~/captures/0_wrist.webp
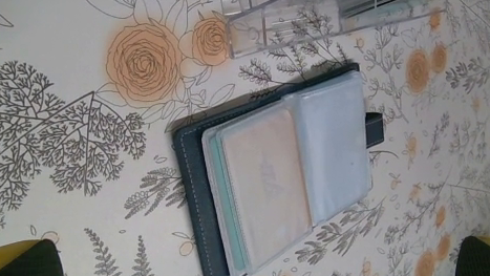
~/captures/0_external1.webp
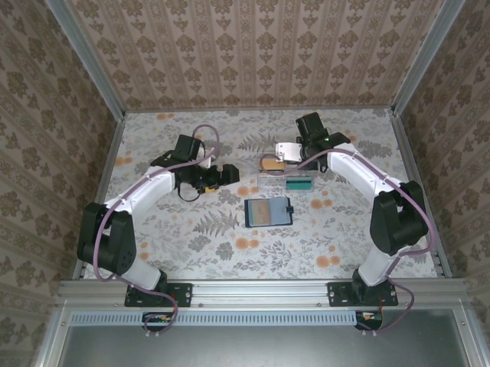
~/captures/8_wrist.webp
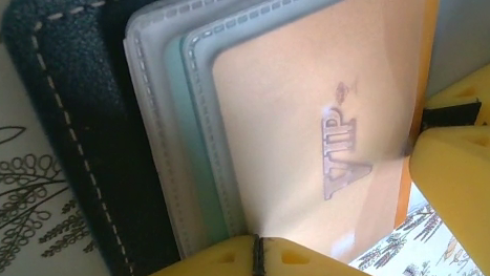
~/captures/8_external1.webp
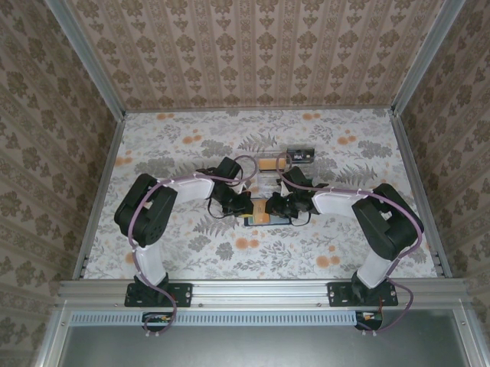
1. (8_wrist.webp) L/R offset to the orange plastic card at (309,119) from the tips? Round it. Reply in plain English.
Seen from the wrist camera, the orange plastic card at (309,119) is offset from the fingertips by 1 centimetre right.
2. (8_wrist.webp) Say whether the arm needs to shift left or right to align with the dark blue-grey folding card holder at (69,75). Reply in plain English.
To grasp the dark blue-grey folding card holder at (69,75), the jaws have to slide left.
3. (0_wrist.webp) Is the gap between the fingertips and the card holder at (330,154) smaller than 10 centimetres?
No.
